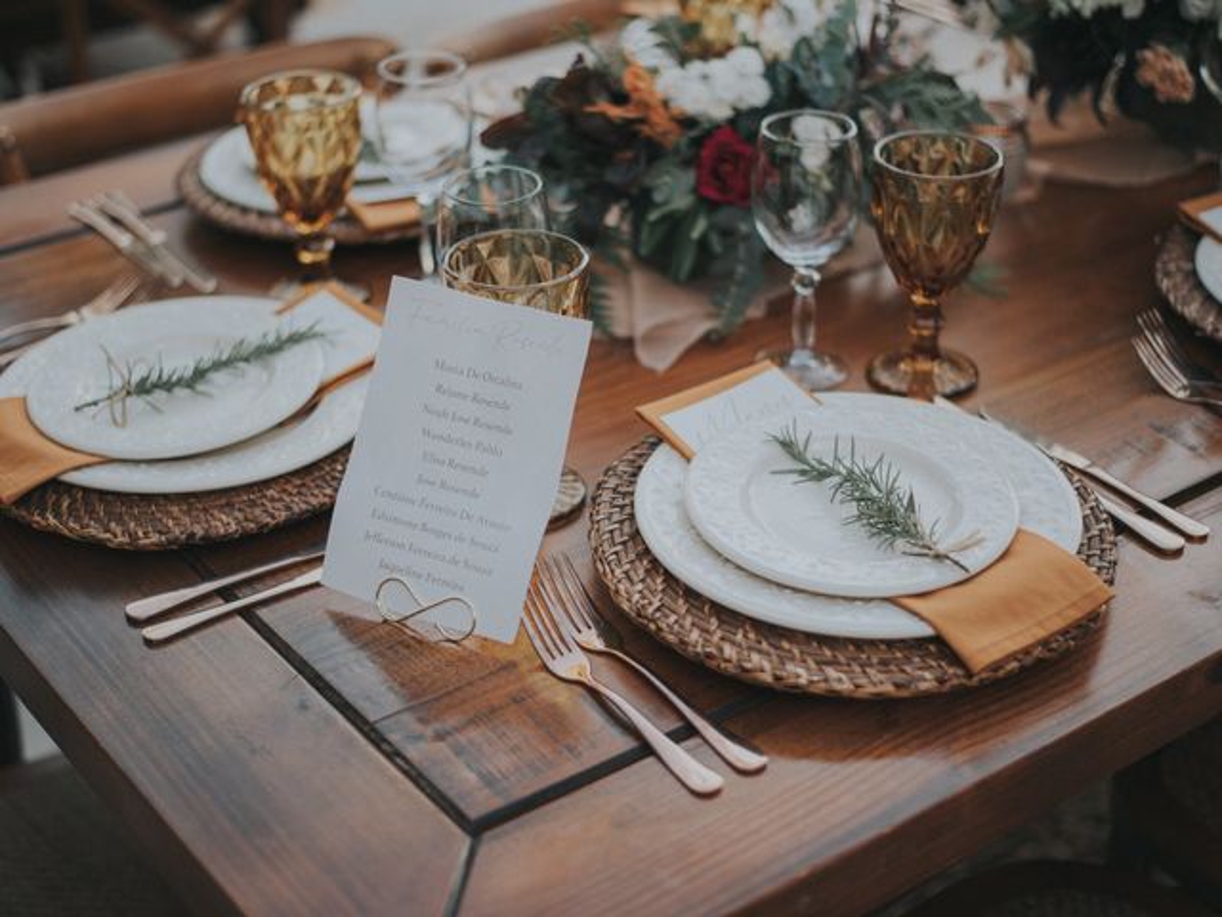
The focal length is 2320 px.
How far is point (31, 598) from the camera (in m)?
1.463
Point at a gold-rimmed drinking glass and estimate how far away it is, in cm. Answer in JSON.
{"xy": [533, 287], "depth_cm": 140.7}
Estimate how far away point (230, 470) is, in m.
1.531
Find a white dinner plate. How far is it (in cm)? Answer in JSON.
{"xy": [837, 612], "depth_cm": 135.1}
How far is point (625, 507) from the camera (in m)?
1.470
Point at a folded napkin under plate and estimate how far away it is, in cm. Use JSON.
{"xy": [951, 610], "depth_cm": 134.3}
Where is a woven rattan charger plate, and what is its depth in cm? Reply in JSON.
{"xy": [785, 644], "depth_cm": 134.8}
